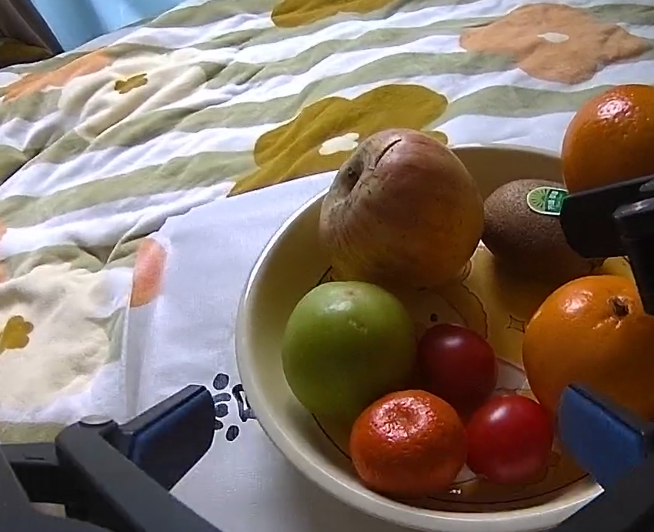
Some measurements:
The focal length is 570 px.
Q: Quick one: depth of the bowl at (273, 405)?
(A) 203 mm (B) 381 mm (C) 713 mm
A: A
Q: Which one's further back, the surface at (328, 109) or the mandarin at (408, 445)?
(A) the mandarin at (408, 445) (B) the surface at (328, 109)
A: B
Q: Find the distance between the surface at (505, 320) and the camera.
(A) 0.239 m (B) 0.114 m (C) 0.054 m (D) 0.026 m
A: A
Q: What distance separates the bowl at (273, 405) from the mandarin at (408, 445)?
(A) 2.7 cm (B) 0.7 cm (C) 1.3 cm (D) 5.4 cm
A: D
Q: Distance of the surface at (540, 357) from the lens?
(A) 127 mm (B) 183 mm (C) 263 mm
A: B
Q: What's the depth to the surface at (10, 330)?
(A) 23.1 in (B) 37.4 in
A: A
